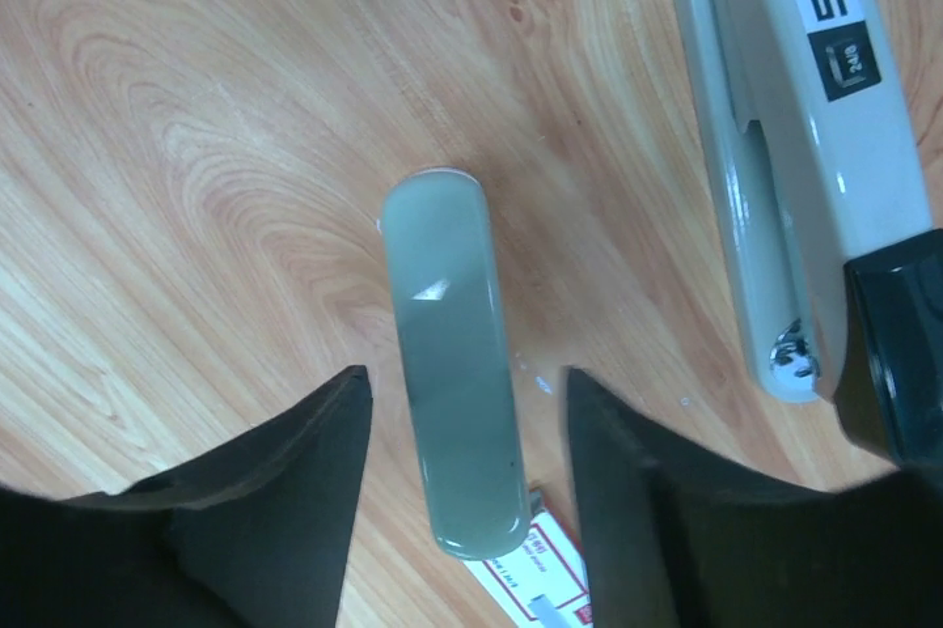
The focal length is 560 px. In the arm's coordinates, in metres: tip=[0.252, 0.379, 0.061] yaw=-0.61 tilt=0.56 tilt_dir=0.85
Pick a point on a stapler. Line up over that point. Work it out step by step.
Stapler: at (844, 264)
Where the gripper would land: (443, 378)
Gap right in the image ~ 0.099 m
Gap up in the image ~ 0.030 m
Image right, in the arm's axes = (cos(yaw), sin(yaw)) = (cos(-0.61), sin(-0.61)) = (0.820, -0.573)
Image up, in the arm's axes = (-sin(yaw), cos(yaw)) = (0.573, 0.820)
Move = gap right * image right + gap up * image up = 0.099 * (0.820, -0.573) + 0.030 * (0.573, 0.820) = (0.098, -0.032) m
New position = tip + move = (0.252, 0.379) + (0.098, -0.032) = (0.350, 0.347) m
Length of the move = sqrt(0.098**2 + (-0.032)**2) = 0.103 m
Lined up already (within 0.02 m)? 0.103 >= 0.02, so no
